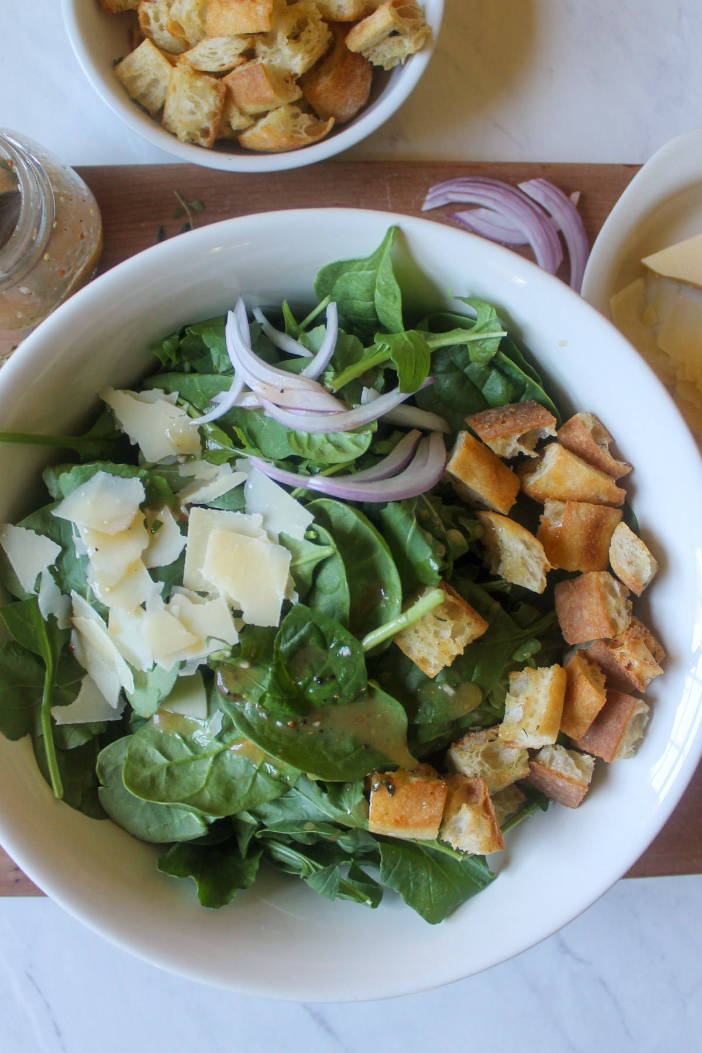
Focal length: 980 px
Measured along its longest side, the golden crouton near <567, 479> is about 1.5 inches.
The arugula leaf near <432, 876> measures 1.0 inches across.
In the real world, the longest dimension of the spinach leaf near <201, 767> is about 2.2 inches.
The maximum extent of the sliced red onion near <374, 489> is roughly 2.5 inches.
